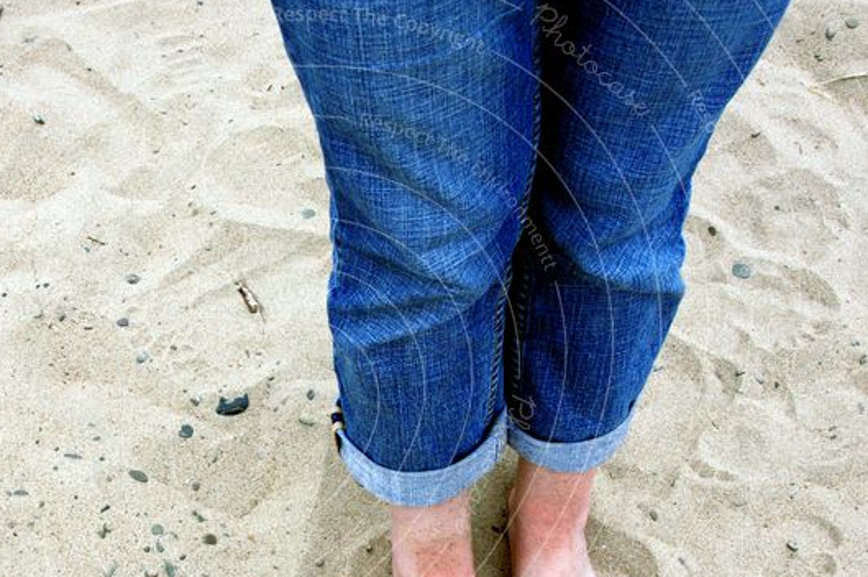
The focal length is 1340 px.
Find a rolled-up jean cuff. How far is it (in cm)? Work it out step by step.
Position in the image: (425, 479)
Edges: (356, 481), (501, 454)
Span in pixels = √((501 − 356)² + (481 − 454)²) = 147 px
True span ≈ 14.6 cm
Depth = focal length × true span / span in pixels = 1340 × 14.6 / 147 = 133.1 cm
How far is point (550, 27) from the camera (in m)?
1.071
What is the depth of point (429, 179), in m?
1.051
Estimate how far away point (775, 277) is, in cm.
177.1
